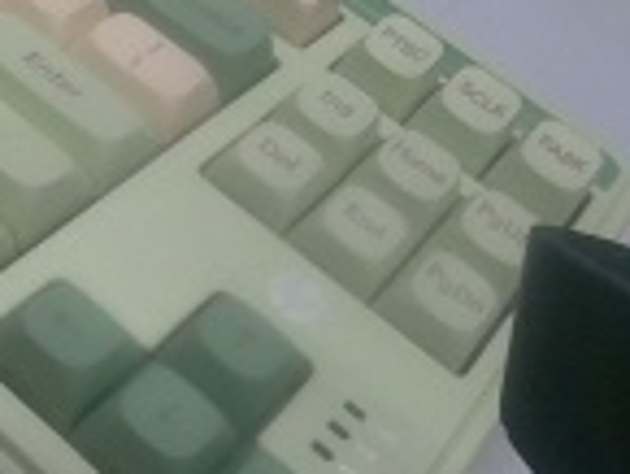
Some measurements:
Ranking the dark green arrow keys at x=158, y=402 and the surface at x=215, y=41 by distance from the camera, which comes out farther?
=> the surface at x=215, y=41
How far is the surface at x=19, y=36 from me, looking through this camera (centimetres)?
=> 16.7 centimetres
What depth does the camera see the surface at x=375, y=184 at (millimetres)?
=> 180 millimetres
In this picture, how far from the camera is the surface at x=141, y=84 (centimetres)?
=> 17.2 centimetres
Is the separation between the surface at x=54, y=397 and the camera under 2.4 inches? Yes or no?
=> no
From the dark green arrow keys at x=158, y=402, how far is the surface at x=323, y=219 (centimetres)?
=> 5.2 centimetres
